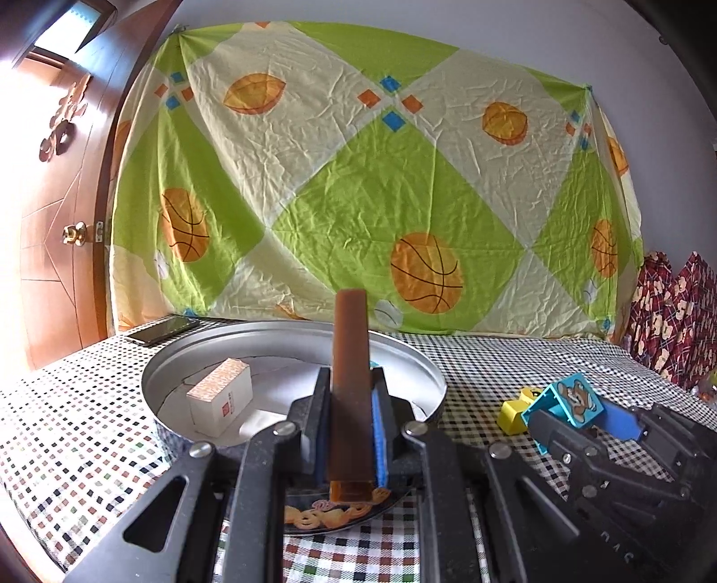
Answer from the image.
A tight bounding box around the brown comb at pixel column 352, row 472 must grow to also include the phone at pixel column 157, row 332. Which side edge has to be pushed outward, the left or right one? Left.
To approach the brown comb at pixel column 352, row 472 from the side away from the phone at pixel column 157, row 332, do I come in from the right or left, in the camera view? Right.
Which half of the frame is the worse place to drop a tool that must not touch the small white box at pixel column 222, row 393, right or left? Left.
